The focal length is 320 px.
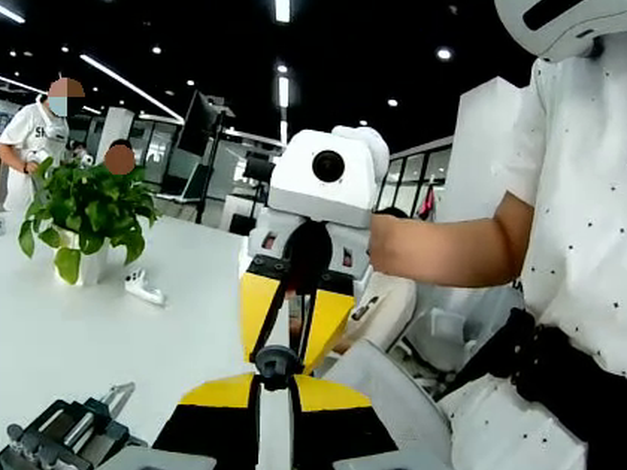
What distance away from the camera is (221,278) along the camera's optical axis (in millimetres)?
907

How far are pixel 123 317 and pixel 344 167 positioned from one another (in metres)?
0.513

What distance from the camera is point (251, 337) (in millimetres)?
148

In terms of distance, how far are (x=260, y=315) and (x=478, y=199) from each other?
2.421 meters

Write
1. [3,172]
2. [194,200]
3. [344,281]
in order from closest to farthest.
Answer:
[344,281] → [194,200] → [3,172]

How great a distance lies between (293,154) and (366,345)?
293 millimetres

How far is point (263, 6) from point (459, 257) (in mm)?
2903

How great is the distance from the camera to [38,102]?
35.12 inches

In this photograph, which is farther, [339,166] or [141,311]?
[141,311]

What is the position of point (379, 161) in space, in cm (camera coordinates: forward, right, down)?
(23.9, 5.3, -5.7)

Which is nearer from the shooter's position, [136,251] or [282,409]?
[282,409]

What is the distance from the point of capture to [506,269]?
1.102 ft

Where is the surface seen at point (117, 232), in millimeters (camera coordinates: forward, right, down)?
(547, -397, -8)

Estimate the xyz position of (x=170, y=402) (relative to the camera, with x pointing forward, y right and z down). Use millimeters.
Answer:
(345, -184, 228)

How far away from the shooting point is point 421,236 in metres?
0.328

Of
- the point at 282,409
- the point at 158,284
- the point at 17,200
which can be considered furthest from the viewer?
the point at 17,200

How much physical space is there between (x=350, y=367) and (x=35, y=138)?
4.794 ft

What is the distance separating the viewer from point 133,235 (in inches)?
23.62

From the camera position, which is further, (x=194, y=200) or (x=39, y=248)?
(x=194, y=200)

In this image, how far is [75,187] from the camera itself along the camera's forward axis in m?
0.489

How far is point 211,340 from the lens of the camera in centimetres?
54.0

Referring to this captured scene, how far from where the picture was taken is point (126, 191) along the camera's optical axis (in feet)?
1.848

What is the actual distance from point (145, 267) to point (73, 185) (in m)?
0.349
